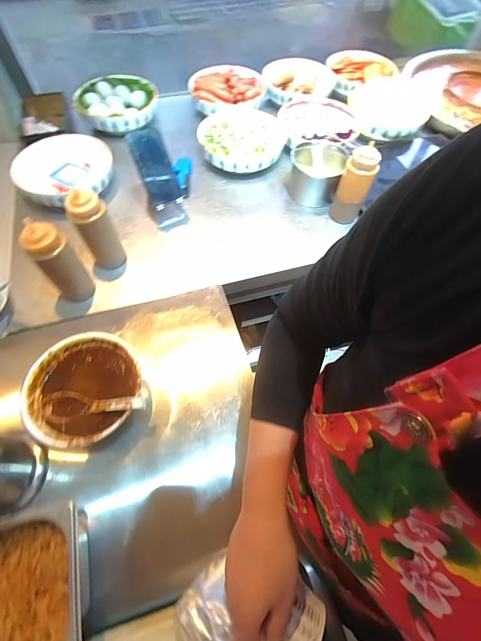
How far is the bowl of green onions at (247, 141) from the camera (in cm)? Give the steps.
Edge pixels: (196, 137), (287, 137)
Real span ≈ 25.0 cm
Apparent span = 287 − 196 = 91 px
Focal length ≈ 310 px
Depth = focal length × real span / apparent span = 310 × 25.0 / 91 = 85.2 cm
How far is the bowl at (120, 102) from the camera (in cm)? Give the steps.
Edge pixels: (72, 101), (157, 101)
Real span ≈ 24.9 cm
Apparent span = 157 − 72 = 85 px
Depth = focal length × real span / apparent span = 310 × 24.9 / 85 = 90.8 cm
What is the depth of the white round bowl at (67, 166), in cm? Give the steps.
Edge pixels: (10, 169), (113, 169)
Real span ≈ 25.3 cm
Apparent span = 113 − 10 = 103 px
Depth = focal length × real span / apparent span = 310 × 25.3 / 103 = 76.1 cm
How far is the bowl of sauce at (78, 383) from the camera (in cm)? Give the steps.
Edge pixels: (20, 395), (151, 395)
Real span ≈ 21.4 cm
Apparent span = 151 − 20 = 131 px
Depth = focal length × real span / apparent span = 310 × 21.4 / 131 = 50.6 cm
